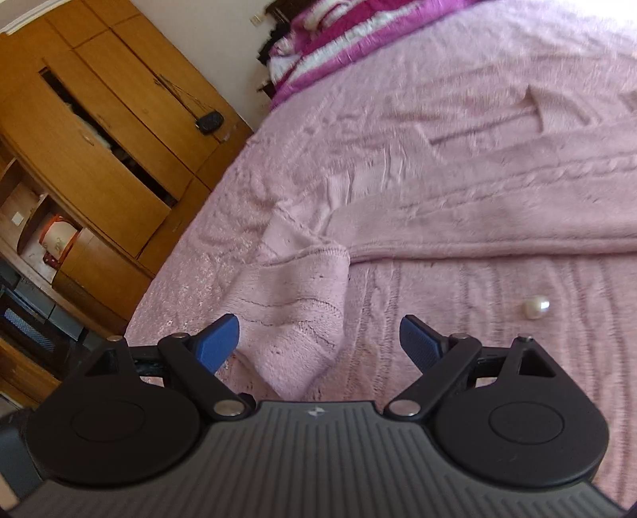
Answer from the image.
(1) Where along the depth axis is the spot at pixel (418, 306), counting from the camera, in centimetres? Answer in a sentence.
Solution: In camera coordinates, the spot at pixel (418, 306) has a depth of 19.0 cm.
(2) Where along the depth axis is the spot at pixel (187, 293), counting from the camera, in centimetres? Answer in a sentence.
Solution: In camera coordinates, the spot at pixel (187, 293) has a depth of 44.4 cm.
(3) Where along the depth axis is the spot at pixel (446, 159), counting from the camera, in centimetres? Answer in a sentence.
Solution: In camera coordinates, the spot at pixel (446, 159) has a depth of 26.3 cm.
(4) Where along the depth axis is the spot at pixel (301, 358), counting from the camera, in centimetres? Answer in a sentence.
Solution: In camera coordinates, the spot at pixel (301, 358) has a depth of 19.3 cm.
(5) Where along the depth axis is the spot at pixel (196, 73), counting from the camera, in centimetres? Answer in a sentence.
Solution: In camera coordinates, the spot at pixel (196, 73) has a depth of 209.9 cm.
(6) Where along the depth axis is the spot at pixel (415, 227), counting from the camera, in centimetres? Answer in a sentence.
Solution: In camera coordinates, the spot at pixel (415, 227) has a depth of 23.3 cm.
